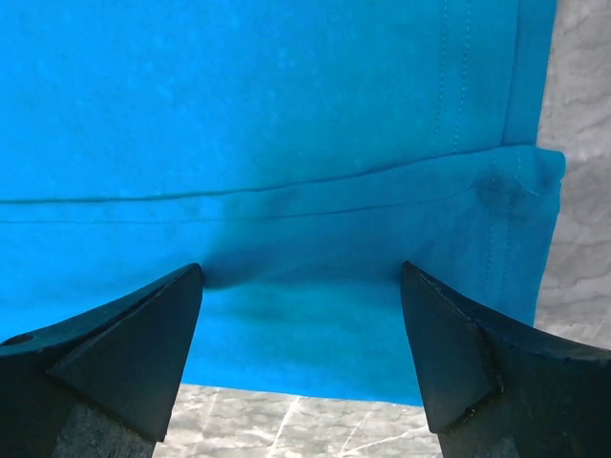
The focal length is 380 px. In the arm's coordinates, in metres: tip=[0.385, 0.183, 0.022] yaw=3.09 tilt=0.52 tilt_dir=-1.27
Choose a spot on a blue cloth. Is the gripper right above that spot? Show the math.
Blue cloth: at (298, 148)
Where the gripper would land: (302, 267)
Gap right in the picture ≈ 0.000 m
Gap up in the picture ≈ 0.048 m
Picture right, in the arm's axes = (cos(yaw), sin(yaw)) = (cos(3.09), sin(3.09)) = (-0.999, 0.052)
Picture up, in the arm's axes = (-sin(yaw), cos(yaw)) = (-0.052, -0.999)
Move = gap right × picture right + gap up × picture up = 0.000 × (-0.999, 0.052) + 0.048 × (-0.052, -0.999) = (-0.002, -0.048) m
Target = tip + move = (0.385, 0.183) + (-0.002, -0.048) = (0.383, 0.135) m
Length of the move = √((-0.002)² + (-0.048)²) = 0.048 m
Lined up (within 0.02 m)? 0.048 ≥ 0.02, so no
